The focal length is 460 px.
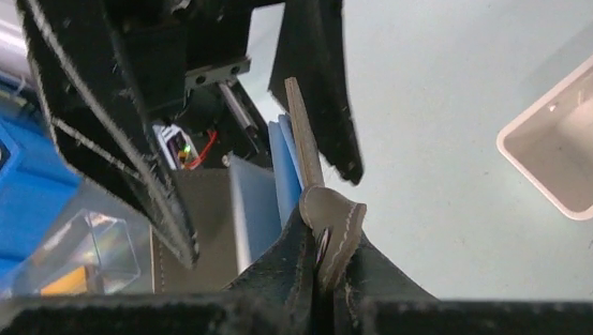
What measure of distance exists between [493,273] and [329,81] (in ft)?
0.967

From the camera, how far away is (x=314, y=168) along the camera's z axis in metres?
0.142

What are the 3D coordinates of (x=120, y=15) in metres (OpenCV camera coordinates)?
(-0.069, -0.060, 0.186)

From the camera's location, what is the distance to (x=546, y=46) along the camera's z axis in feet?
1.457

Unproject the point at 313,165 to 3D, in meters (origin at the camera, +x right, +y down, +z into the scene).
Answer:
(0.005, -0.001, 0.142)

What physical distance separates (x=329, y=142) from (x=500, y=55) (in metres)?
0.331

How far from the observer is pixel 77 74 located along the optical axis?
0.496ft

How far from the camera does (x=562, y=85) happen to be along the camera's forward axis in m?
0.367

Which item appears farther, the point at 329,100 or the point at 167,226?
the point at 329,100

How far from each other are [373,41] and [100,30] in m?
0.439

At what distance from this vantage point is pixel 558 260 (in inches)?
15.27

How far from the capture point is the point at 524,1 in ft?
1.534

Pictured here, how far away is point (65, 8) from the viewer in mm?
145

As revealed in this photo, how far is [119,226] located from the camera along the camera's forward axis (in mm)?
655

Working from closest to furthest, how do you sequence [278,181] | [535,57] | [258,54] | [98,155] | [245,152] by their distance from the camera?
[278,181]
[98,155]
[535,57]
[245,152]
[258,54]

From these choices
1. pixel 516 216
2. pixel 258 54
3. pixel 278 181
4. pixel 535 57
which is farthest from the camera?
pixel 258 54

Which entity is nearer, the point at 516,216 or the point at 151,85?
the point at 151,85

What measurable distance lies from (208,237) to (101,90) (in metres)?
0.073

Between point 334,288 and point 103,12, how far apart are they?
4.76 inches

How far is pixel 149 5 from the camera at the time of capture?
0.628 feet

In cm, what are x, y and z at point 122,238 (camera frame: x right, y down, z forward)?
(-23.6, 9.6, 64.7)

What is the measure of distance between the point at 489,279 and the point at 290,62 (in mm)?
299

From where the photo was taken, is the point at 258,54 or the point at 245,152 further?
the point at 258,54
